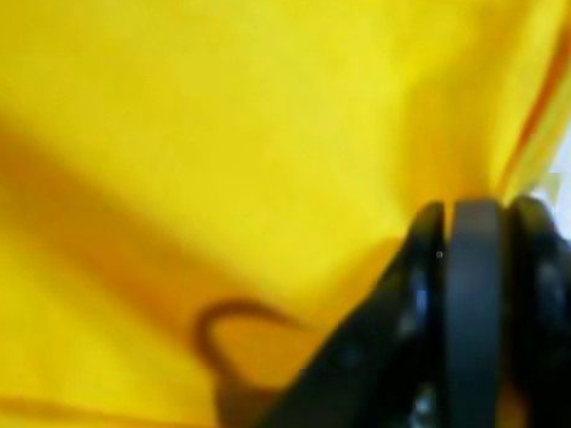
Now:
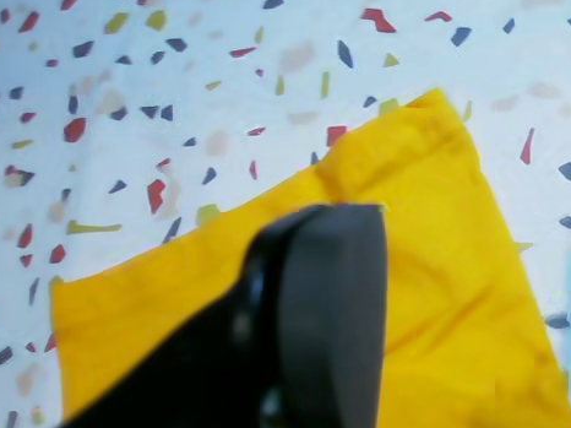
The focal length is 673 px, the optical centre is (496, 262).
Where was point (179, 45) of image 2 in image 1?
out of view
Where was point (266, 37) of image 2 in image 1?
out of view
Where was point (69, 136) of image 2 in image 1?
out of view
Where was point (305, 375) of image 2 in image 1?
on the gripper
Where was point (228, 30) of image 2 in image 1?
out of view
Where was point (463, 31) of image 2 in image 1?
out of view
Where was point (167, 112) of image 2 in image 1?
out of view
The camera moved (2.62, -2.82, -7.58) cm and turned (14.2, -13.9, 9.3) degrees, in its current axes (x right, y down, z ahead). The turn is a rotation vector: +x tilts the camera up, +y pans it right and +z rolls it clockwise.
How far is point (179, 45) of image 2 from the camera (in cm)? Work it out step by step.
Same point in image 1: out of view, so can't triangulate
Estimated depth ≈ 32.5 cm
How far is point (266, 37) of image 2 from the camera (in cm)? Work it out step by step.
Same point in image 1: out of view, so can't triangulate
Estimated depth ≈ 31.6 cm
